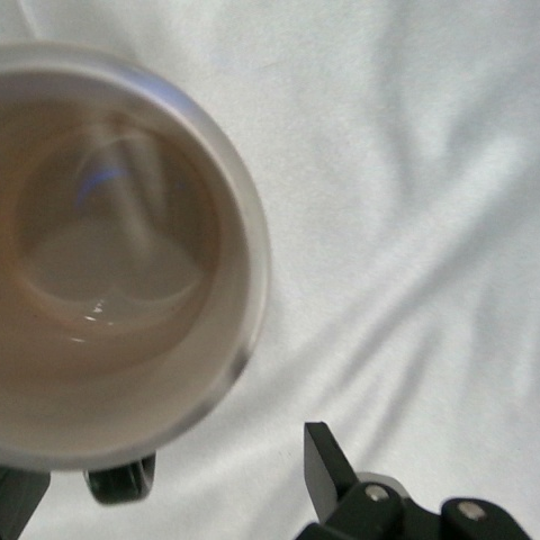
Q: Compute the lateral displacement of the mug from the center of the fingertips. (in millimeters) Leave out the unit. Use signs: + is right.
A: -48
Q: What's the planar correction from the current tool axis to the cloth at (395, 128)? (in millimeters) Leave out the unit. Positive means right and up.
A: [86, 115]
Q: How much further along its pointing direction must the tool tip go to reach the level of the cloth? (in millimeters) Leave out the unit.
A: 21
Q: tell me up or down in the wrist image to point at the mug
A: up
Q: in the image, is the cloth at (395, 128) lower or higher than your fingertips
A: higher
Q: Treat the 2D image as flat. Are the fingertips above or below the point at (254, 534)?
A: above
